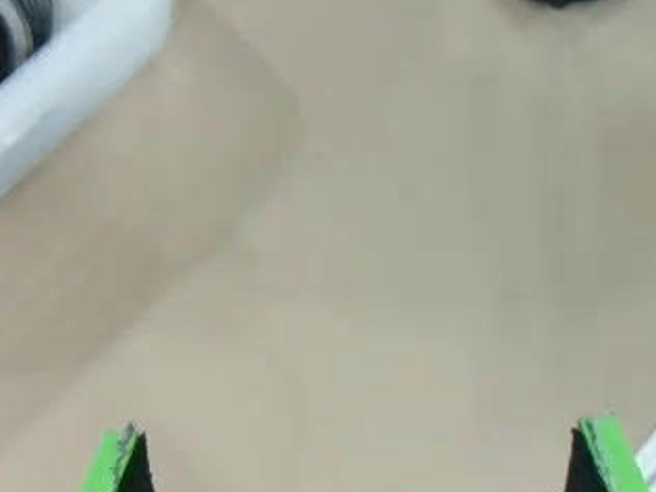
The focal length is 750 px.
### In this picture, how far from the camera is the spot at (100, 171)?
About 16.6 inches.

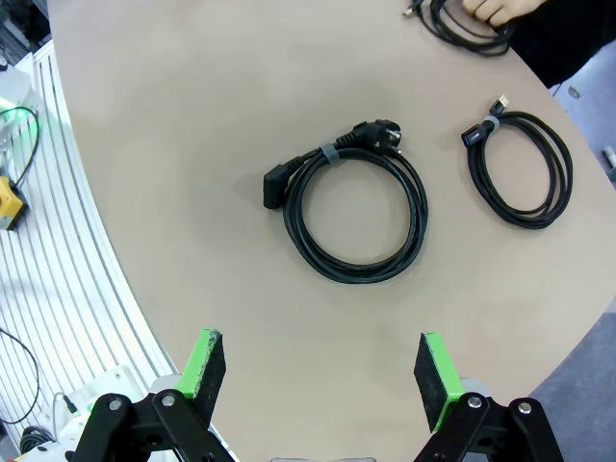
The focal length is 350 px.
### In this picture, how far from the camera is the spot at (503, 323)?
About 13.2 inches.

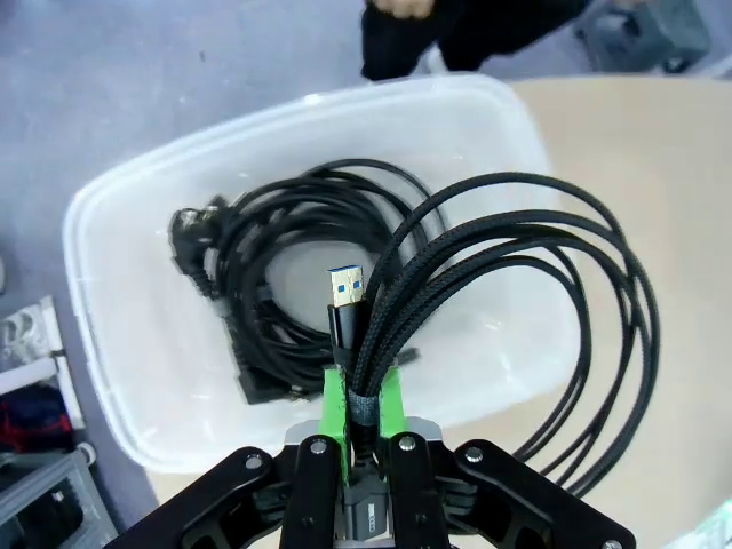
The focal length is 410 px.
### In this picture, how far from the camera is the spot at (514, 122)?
About 9.7 inches.

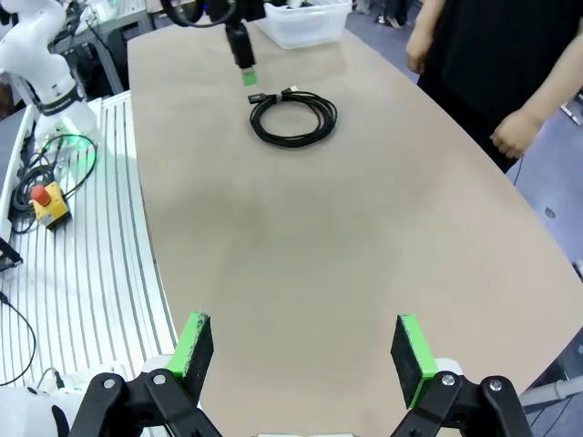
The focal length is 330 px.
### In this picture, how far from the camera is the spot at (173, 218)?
About 18.6 inches.

